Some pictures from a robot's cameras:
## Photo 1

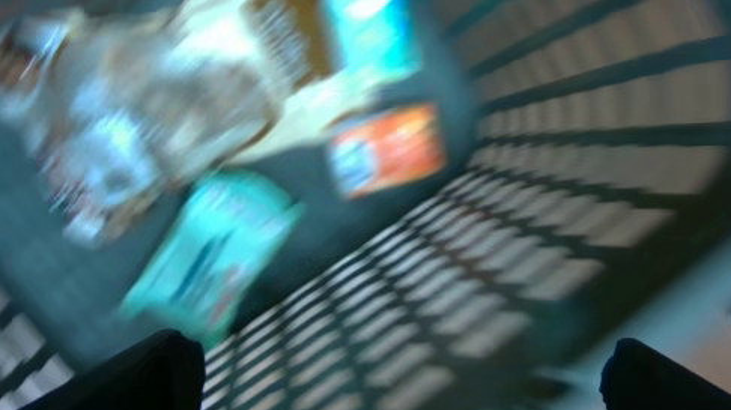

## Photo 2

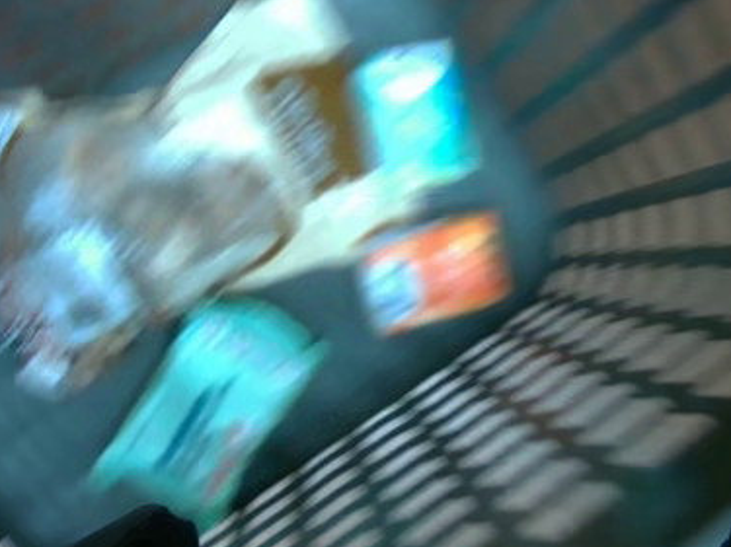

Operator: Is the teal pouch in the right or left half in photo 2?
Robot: left
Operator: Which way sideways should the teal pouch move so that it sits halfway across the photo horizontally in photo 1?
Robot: right
